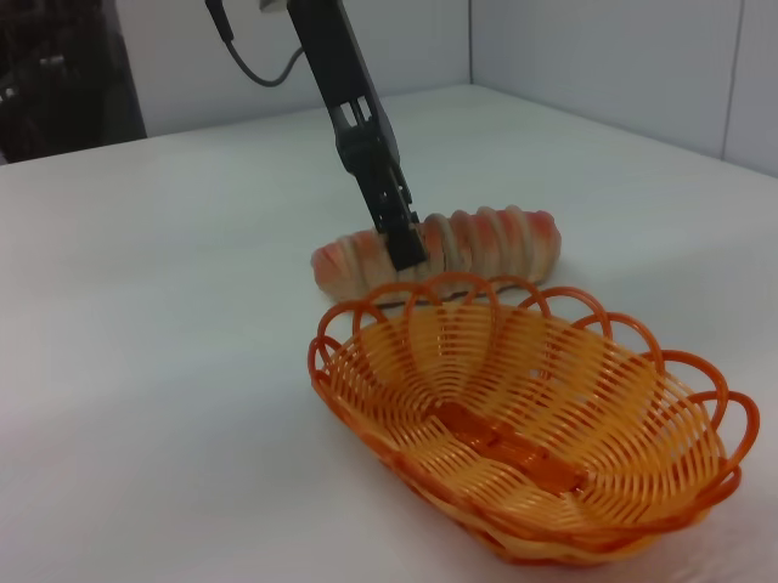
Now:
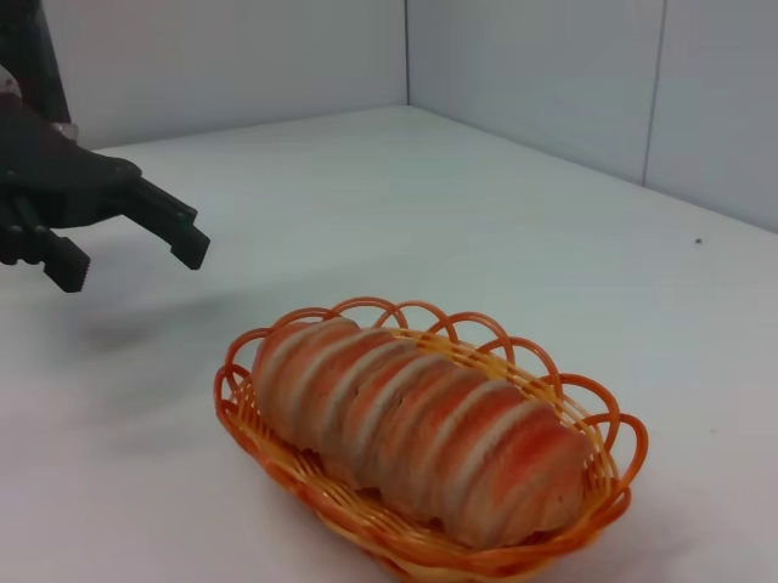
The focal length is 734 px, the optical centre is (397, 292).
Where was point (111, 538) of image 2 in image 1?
[207, 501]
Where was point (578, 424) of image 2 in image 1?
[681, 402]
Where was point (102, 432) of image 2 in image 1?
[192, 401]
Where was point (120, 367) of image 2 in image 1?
[205, 339]
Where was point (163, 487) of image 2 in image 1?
[254, 454]
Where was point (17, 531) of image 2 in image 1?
[117, 493]
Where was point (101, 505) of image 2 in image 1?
[196, 470]
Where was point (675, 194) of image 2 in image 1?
[757, 170]
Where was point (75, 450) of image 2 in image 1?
[168, 417]
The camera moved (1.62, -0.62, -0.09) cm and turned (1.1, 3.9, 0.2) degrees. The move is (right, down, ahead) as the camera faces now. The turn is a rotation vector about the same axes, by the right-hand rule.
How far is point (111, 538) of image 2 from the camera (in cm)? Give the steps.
Same point in image 1: (207, 501)
Lens distortion: small
Without the rotation = (207, 501) rotated by (-1.1, -3.9, -0.2) degrees = (152, 522)
Disparity in x = 152 - 111 = 41 px
Pixels from centre = 152 - 397 = -245 px
Depth = (focal length × move right - pixels from centre × move ahead) / disparity = (734 × 1.62 - (-245) × (-0.09)) / 41 = (1189.08 - 22.05) / 41 = 1167.03 / 41 = 28.5 cm
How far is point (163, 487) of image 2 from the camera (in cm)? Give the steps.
Same point in image 1: (254, 454)
Lens distortion: small
Without the rotation = (254, 454) rotated by (-1.1, -3.9, -0.2) degrees = (201, 472)
Disparity in x = 201 - 163 = 38 px
Pixels from centre = 201 - 397 = -196 px
Depth = (focal length × move right - pixels from centre × move ahead) / disparity = (734 × 1.62 - (-196) × (-0.09)) / 38 = (1189.08 - 17.64) / 38 = 1171.44 / 38 = 30.8 cm
